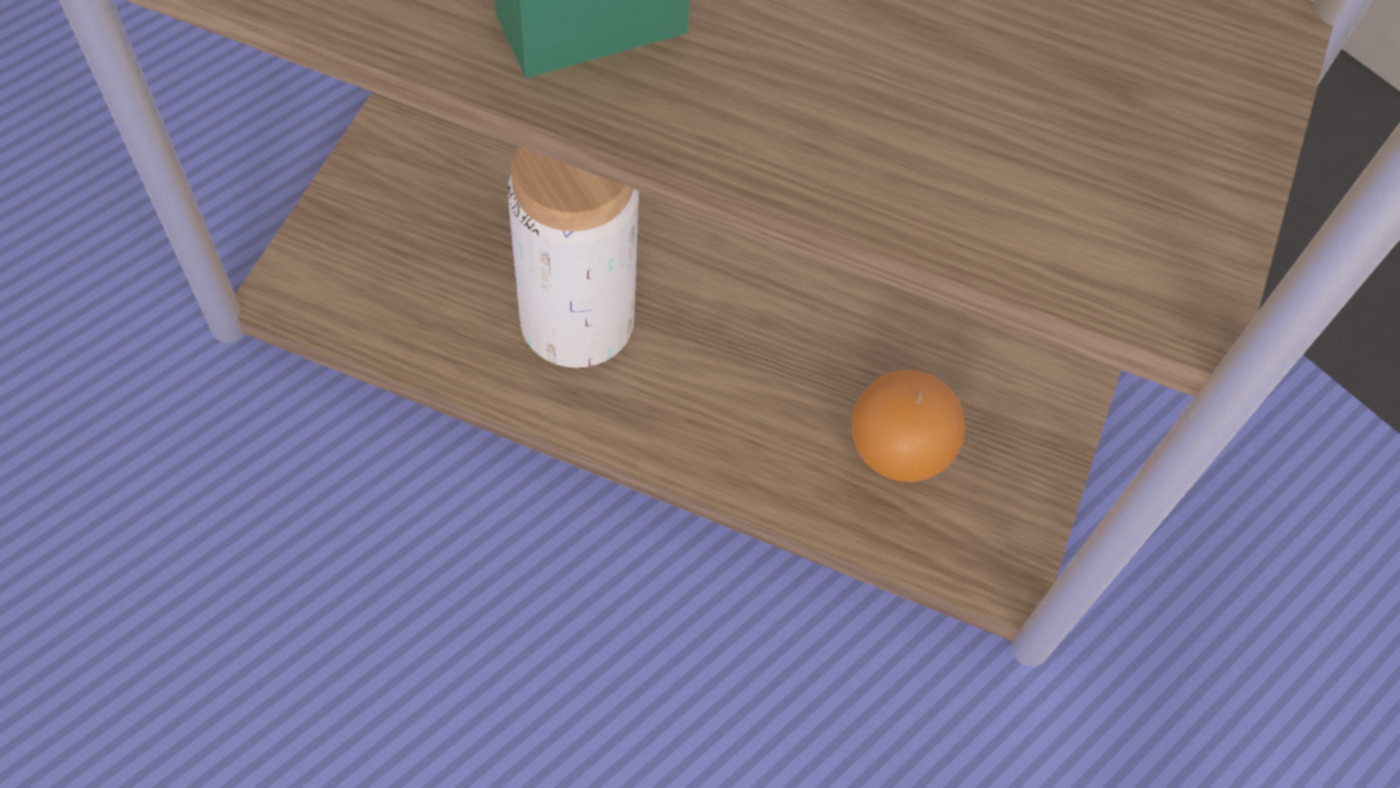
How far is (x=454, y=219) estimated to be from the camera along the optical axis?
0.877 meters

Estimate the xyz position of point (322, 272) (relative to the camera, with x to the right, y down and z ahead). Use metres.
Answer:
(-0.220, -0.071, 0.854)

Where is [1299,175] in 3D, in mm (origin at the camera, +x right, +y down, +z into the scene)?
(873, -318, 2137)

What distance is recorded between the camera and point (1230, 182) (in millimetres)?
571

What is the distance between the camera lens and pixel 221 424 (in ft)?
2.698

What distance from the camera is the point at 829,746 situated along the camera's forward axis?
0.756 m

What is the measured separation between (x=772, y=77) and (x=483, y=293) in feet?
1.045

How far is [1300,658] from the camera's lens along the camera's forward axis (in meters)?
0.793

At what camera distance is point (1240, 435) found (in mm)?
857

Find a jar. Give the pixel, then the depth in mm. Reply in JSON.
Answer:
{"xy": [572, 259], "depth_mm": 730}

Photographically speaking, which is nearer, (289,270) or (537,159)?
(537,159)

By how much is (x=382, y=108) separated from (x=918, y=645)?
0.461 metres

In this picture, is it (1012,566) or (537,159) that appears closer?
(537,159)

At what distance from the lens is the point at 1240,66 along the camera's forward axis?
0.600 meters

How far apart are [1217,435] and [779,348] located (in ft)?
1.118

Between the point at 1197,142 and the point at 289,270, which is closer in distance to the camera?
the point at 1197,142

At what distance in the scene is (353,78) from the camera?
587 mm

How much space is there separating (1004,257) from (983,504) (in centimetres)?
28.5
